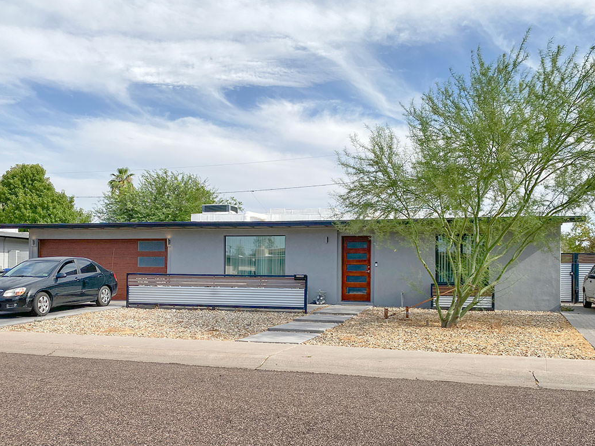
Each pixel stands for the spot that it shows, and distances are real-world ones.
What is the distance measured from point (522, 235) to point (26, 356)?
417 inches

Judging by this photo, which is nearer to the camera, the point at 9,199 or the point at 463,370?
the point at 463,370

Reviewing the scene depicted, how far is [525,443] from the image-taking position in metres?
5.01

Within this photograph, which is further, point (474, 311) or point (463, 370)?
point (474, 311)

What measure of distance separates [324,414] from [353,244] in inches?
509

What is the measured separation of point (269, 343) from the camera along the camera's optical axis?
10943 millimetres

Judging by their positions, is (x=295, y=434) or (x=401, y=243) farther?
(x=401, y=243)

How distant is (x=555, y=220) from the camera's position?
13105 millimetres

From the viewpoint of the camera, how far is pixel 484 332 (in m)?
12.4

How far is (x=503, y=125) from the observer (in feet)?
37.0

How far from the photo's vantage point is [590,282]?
1787 centimetres

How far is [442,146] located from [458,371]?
5407 millimetres

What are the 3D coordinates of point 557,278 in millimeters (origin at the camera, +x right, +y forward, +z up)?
(7599, 17033, -1638)

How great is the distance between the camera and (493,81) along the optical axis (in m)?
11.9

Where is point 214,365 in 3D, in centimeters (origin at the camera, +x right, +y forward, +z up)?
(-128, 898, -219)

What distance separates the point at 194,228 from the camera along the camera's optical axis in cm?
1968

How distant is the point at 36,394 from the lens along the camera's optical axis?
6.74m

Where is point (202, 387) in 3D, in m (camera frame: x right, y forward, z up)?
(-1.18, 7.24, -2.04)

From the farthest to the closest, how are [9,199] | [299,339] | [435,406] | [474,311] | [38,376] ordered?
[9,199], [474,311], [299,339], [38,376], [435,406]

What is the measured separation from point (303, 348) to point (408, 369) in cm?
231

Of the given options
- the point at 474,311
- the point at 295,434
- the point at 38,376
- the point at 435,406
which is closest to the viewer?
the point at 295,434

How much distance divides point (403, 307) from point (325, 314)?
3.22m

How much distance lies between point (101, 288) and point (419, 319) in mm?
9497
